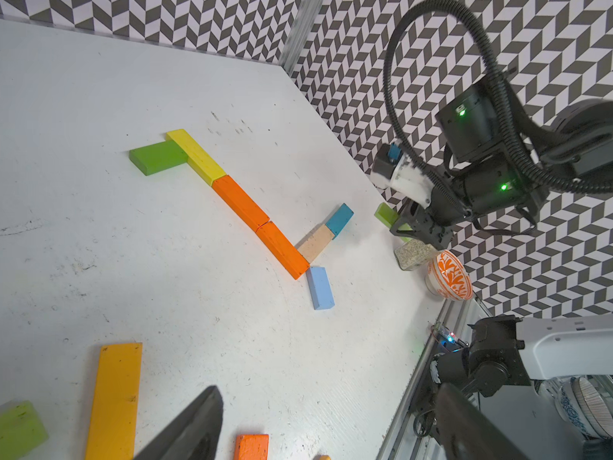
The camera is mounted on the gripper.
Please tell me the depth of the spot at (586,348) as seen from the camera. A rough figure will do.
~265 millimeters
Seen from the camera, which is farther off, the spot at (230,326) or the spot at (554,278)?
the spot at (554,278)
depth check: the spot at (415,242) beyond the spot at (255,438)?
yes
